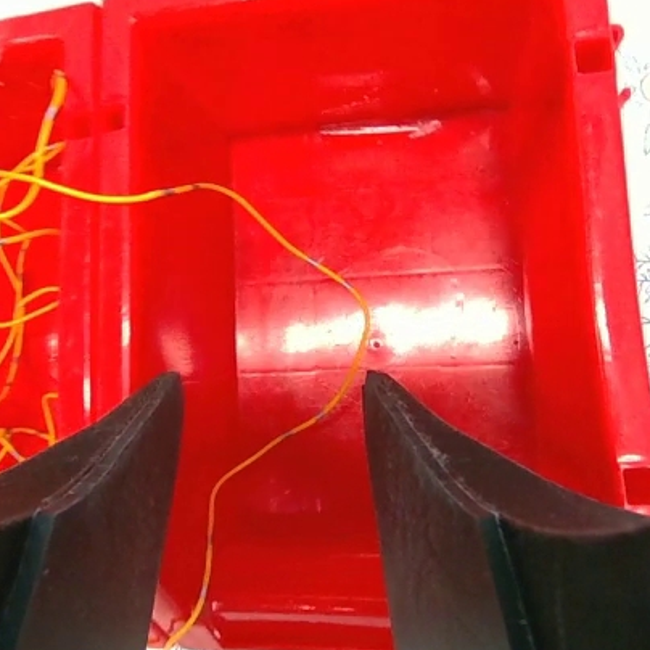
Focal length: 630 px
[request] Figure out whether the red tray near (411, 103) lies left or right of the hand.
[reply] right
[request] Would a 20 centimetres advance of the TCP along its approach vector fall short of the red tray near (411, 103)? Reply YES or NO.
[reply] NO
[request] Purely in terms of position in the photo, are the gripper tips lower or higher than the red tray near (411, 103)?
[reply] lower
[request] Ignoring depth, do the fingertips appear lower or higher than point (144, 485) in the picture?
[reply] higher
